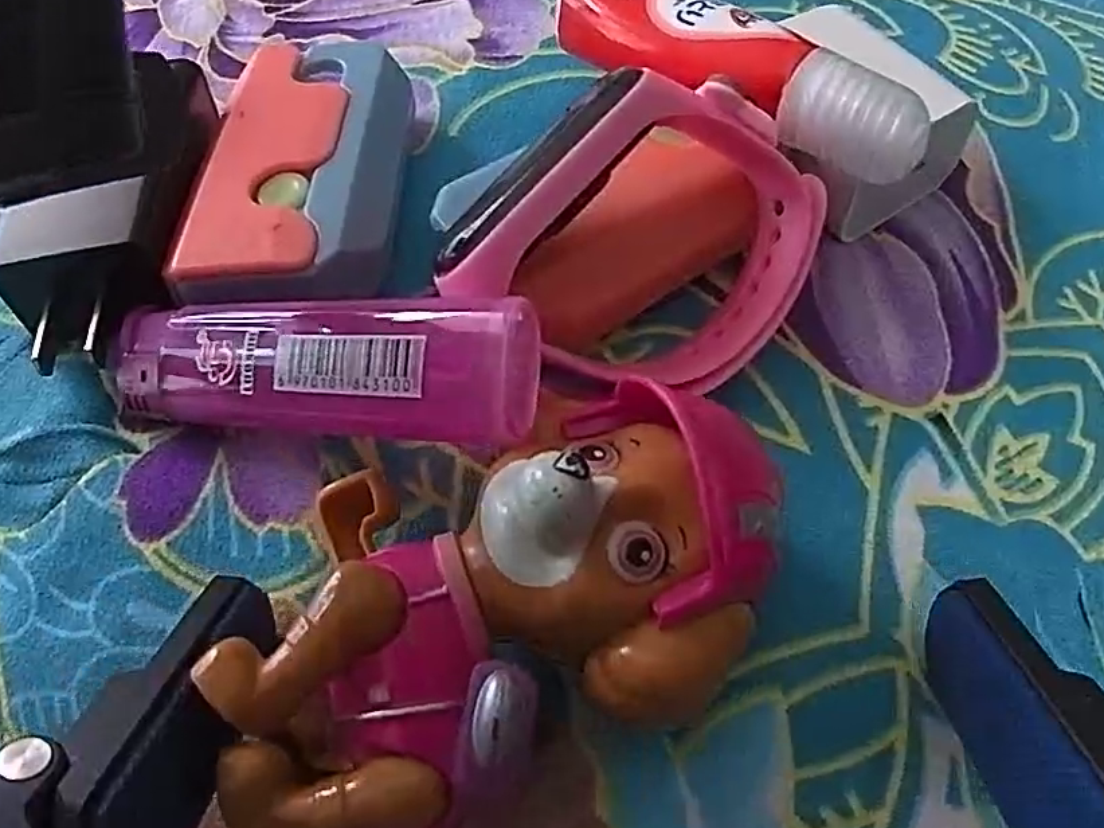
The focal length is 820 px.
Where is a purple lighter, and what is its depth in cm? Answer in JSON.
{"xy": [399, 368], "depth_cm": 11.0}
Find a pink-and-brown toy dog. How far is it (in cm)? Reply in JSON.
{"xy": [615, 550], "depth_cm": 9.7}
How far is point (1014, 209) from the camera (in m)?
0.17
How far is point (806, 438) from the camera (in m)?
0.14
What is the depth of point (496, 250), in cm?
11.4
